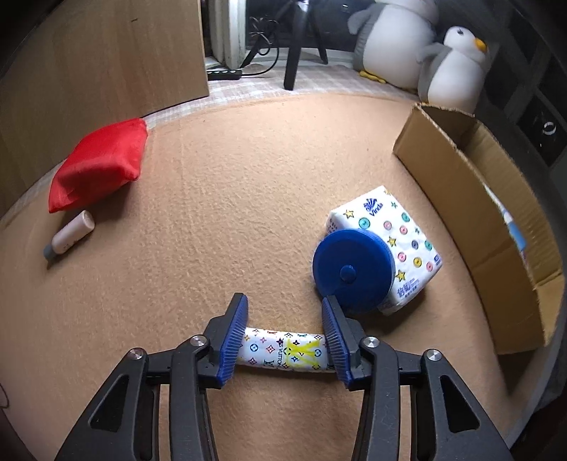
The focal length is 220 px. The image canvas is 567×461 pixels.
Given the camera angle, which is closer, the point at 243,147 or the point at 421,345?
the point at 421,345

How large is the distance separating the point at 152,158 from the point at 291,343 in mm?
209

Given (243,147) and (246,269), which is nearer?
(246,269)

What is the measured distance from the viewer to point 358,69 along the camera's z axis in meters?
0.326

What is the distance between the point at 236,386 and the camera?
0.107m

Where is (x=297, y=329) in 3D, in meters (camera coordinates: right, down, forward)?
(0.008, 0.053, 0.125)

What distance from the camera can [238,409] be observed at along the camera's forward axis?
0.100 m

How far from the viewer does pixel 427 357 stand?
0.198 feet

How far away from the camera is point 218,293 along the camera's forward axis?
0.131 metres

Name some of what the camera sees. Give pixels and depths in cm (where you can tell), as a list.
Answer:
- cardboard box (471, 198)
- tan mat (212, 212): 15.7 cm
- small patterned tube (283, 351): 10.5 cm

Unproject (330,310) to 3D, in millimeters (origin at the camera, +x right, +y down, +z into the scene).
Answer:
(23, 34, 102)

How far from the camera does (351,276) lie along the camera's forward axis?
0.114m

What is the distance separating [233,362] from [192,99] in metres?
0.315

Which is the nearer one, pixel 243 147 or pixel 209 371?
pixel 209 371

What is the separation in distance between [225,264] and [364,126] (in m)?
0.220

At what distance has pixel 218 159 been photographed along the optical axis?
0.594ft

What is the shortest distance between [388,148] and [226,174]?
177mm

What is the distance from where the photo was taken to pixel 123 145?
13.9 centimetres
